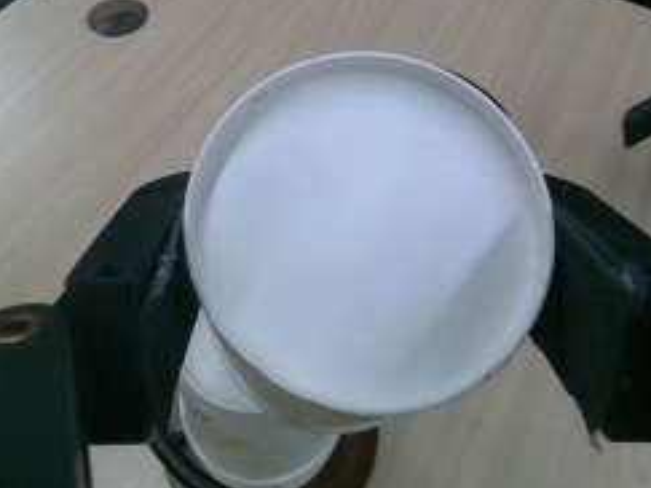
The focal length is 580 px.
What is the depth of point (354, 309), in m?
0.080
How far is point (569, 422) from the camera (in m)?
0.301
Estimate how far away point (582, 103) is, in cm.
42.7
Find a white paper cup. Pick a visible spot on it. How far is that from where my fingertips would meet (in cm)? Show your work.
Where the fingertips would meet: at (350, 215), depth ≈ 11.4 cm
White paper cup: at (368, 231), depth ≈ 8.2 cm
Forward = object depth − fingertip depth = 8.2 − 11.4 = -3.2 cm
Right of the fingertips ≈ 0.0 cm
Down from the fingertips ≈ 0.0 cm
Distance = √(forward² + right² + down²) = √((-3.2)² + 0.0² + 0.0²) = 3.2 cm
